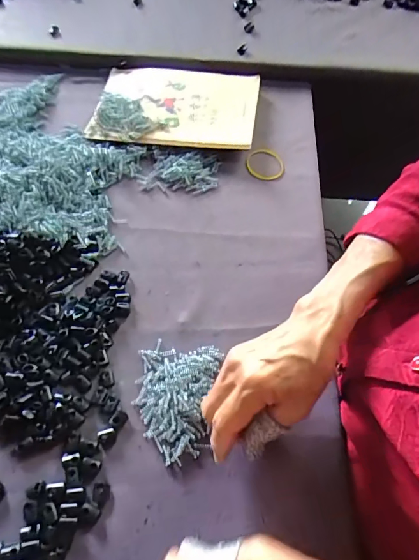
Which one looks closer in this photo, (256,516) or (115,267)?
(256,516)

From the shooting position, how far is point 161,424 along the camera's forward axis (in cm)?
32.0

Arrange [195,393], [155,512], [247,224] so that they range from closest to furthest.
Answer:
[155,512] < [195,393] < [247,224]

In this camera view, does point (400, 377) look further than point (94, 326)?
No

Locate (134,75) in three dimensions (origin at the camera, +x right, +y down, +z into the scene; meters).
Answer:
(-0.105, -0.287, 0.559)

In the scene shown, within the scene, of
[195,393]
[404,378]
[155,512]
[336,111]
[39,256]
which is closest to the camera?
[404,378]

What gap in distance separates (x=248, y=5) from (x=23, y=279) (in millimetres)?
564

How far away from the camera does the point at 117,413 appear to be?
1.052 feet

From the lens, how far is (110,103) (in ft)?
1.706

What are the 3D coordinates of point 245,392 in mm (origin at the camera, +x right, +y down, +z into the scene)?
(25, 77, 257)

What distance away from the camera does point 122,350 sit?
357 mm

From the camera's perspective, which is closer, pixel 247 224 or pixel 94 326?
pixel 94 326

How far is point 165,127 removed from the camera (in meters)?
0.497

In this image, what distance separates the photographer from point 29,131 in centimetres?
49.7

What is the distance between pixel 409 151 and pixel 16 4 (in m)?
0.710

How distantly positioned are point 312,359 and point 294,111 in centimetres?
40.9

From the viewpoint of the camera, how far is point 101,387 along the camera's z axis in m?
0.337

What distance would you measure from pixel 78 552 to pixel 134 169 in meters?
0.390

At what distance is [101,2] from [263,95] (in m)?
0.342

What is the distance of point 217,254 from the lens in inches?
16.41

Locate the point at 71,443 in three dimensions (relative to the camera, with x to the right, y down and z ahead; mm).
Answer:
(-114, 135, 311)

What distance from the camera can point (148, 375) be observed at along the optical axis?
344 mm

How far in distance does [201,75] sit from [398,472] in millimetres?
523
